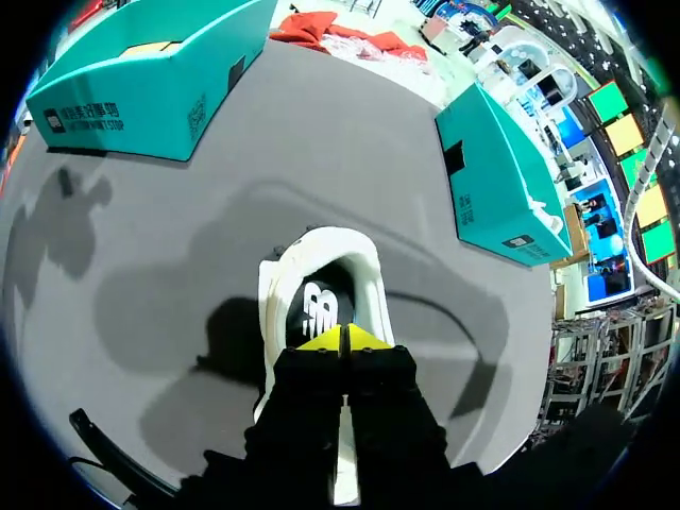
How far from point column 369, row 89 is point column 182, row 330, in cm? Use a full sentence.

The actual distance between point column 182, row 330 and point column 369, row 89 is close to 48.0 centimetres.

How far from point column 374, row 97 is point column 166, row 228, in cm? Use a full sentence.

The actual distance between point column 166, row 228 and point column 374, row 97 is close to 40.3 centimetres.

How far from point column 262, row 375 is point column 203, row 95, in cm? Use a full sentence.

The actual distance between point column 203, row 95 and point column 262, row 375 is close to 29.4 centimetres.

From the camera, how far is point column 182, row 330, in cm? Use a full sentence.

Looking through the camera, point column 182, row 330 is about 16.2 centimetres away.

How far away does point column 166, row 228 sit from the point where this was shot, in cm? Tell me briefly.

The depth of point column 166, row 228 is 17.7 centimetres.

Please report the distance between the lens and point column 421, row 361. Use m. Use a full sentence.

Relative to the camera, point column 421, row 361 sits at a depth of 0.254 metres.

